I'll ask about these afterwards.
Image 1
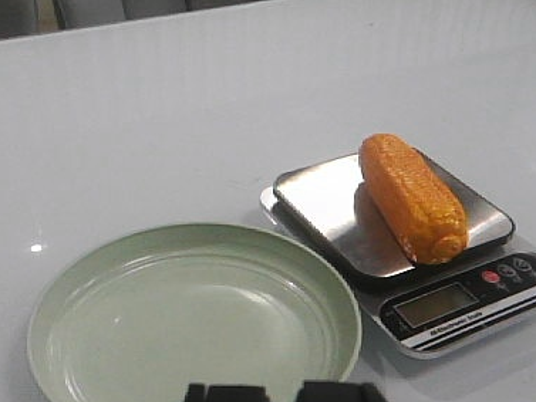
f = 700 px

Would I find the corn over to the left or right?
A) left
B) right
B) right
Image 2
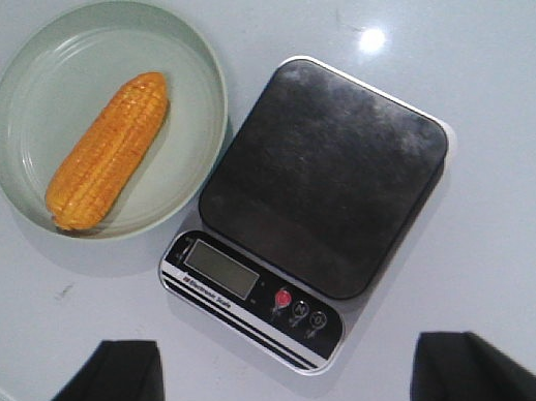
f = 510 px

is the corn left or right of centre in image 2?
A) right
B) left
B) left
